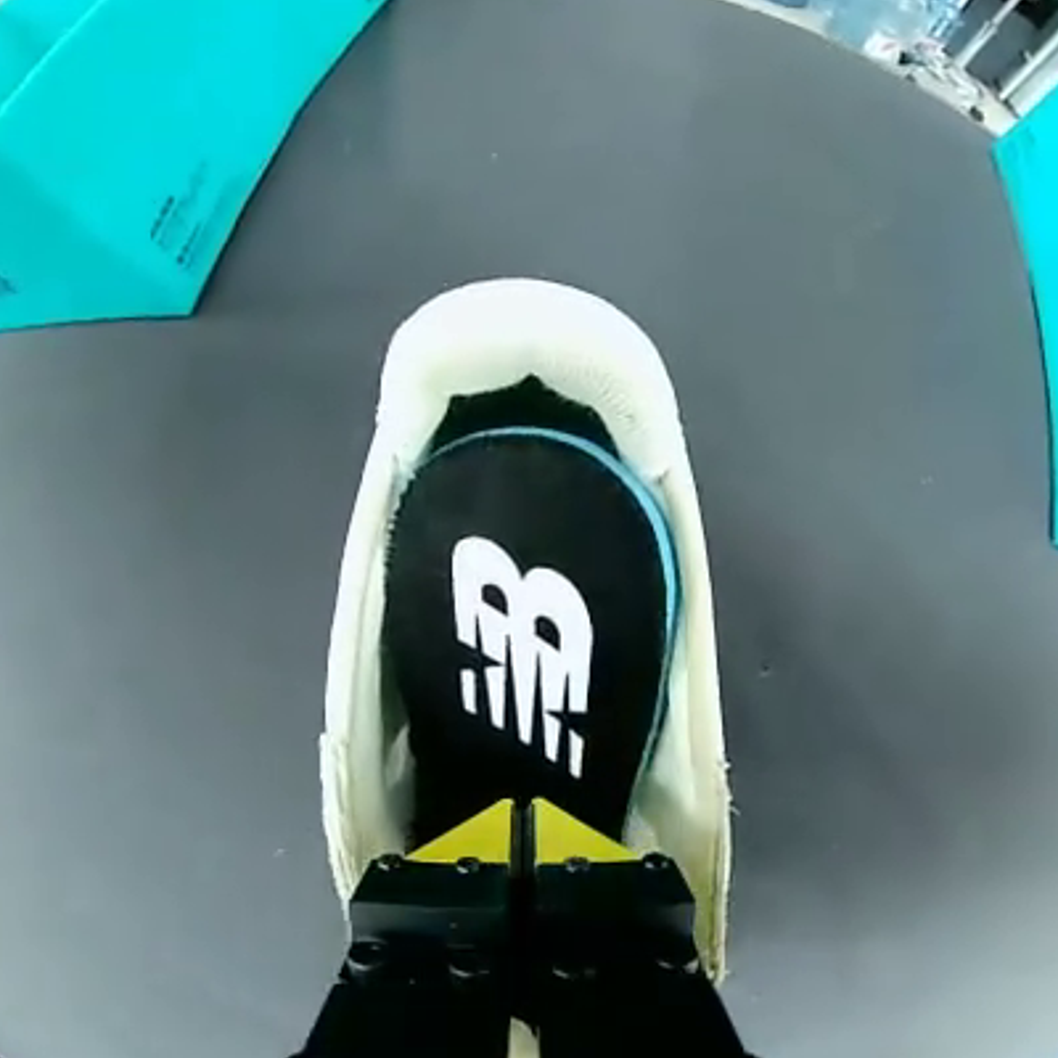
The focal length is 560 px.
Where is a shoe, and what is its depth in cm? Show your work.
Location: (522, 628)
Opposite edges: (331, 628), (712, 628)
Size in the image = 712 - 331 = 381 px
Actual size: about 7.4 cm
Distance = focal length * actual size / size in the image = 560 * 7.4 / 381 = 10.9 cm
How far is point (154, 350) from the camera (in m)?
0.183
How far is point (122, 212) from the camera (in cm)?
11.6
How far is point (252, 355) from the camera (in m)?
0.184
